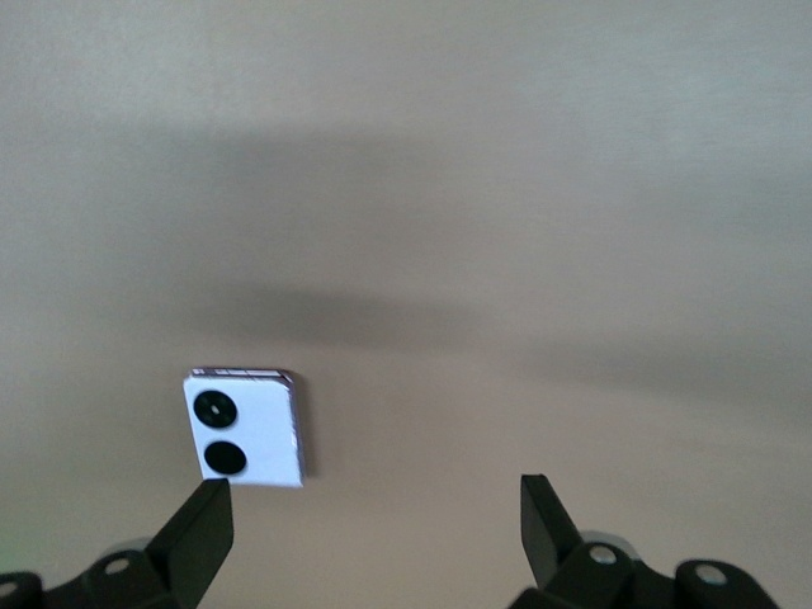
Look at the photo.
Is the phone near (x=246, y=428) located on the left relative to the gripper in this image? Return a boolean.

true

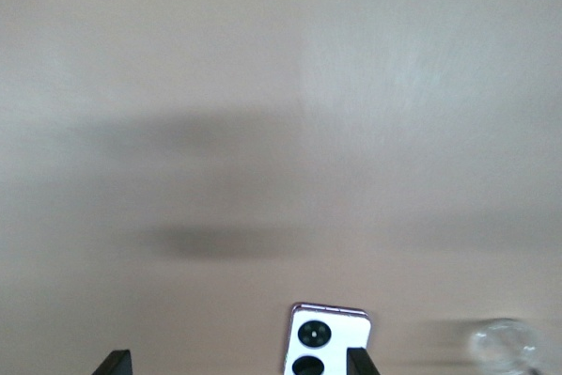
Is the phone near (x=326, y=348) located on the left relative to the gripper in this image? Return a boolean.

false

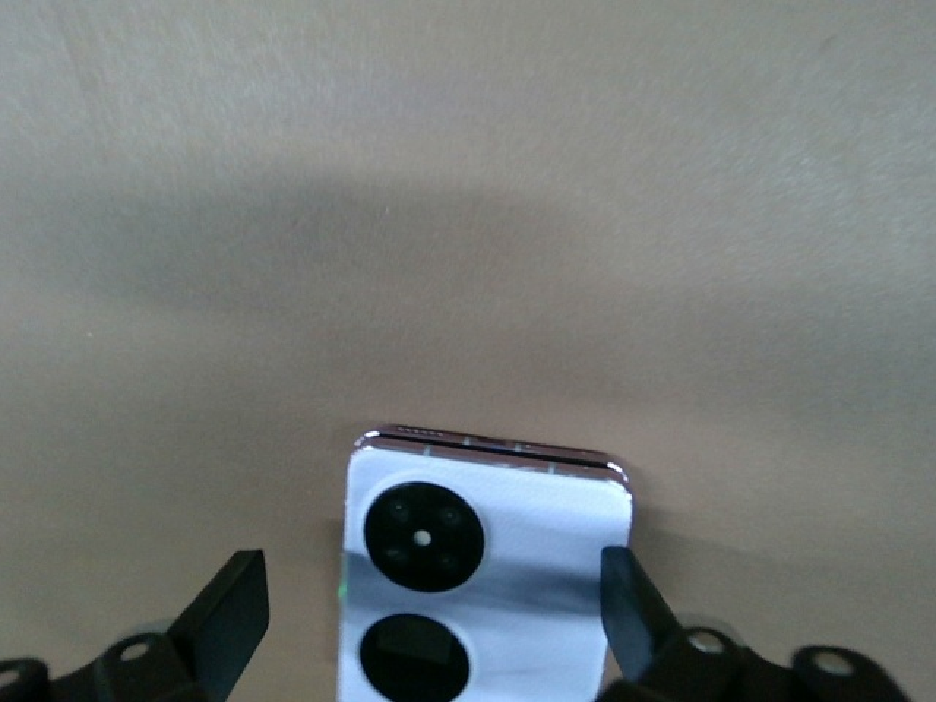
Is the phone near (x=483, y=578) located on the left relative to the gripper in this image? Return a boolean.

false

